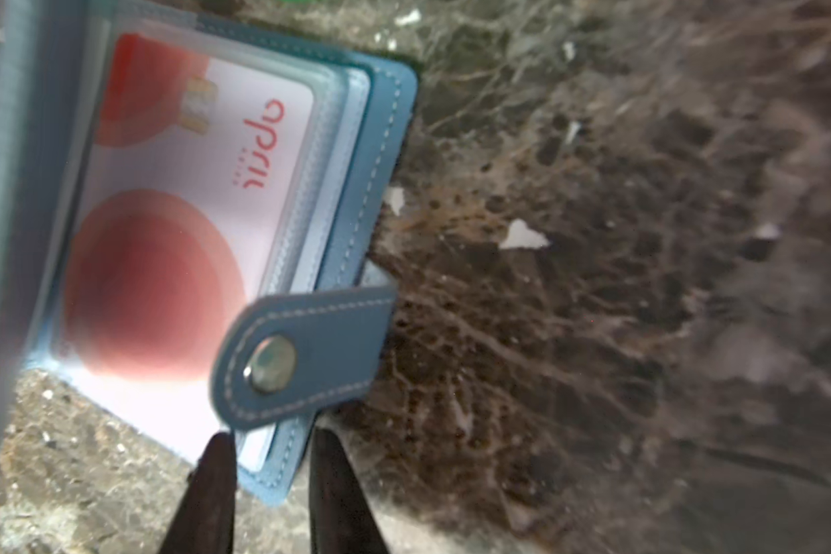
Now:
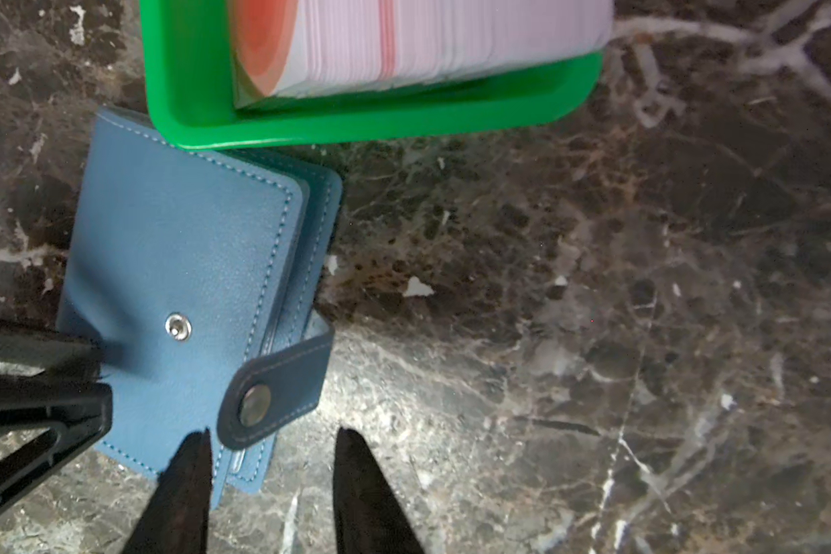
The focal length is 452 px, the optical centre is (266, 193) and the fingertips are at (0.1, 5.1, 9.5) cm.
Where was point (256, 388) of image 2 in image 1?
[273, 340]
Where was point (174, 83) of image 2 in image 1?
out of view
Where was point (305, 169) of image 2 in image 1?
[362, 61]
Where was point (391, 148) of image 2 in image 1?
[491, 34]
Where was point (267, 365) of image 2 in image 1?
[290, 308]
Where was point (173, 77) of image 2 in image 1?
out of view
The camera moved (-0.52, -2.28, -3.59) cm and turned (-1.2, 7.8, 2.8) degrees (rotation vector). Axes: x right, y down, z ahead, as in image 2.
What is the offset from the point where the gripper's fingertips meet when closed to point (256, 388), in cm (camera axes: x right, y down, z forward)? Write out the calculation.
Match in image 1: (273, 340)
Lens distortion: small, but non-square pixels can throw off triangulation
Depth ~ 10.7 cm
Right of the camera ~ -0.2 cm
Down from the camera ~ 4.3 cm
From the fingertips = (right, down, depth) - fingertips = (-0.2, 4.3, 10.7) - (0.1, 5.1, 9.5) = (-0.3, -0.8, 1.2) cm
Between the fingers? maybe
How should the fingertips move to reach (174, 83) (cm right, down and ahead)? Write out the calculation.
Match in image 1: out of view, so can't triangulate
Depth ~ 11.2 cm
Right of the camera = (x - centre x) * depth / focal length = (174 - 266) * 11.2 / 452 = -2.3 cm
Down from the camera = (y - centre y) * depth / focal length = (83 - 193) * 11.2 / 452 = -2.7 cm
From the fingertips = (right, down, depth) - fingertips = (-2.3, -2.7, 11.2) - (0.1, 5.1, 9.5) = (-2.4, -7.8, 1.7) cm
Between the fingers? no
